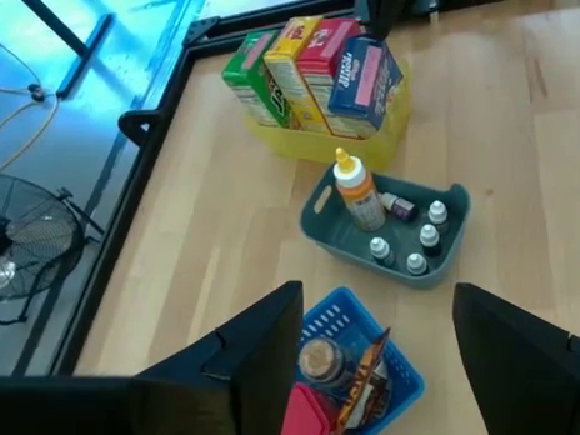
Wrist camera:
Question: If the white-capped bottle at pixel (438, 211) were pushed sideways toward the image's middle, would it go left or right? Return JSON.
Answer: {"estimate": "left"}

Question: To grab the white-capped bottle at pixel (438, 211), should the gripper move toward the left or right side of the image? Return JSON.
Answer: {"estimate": "right"}

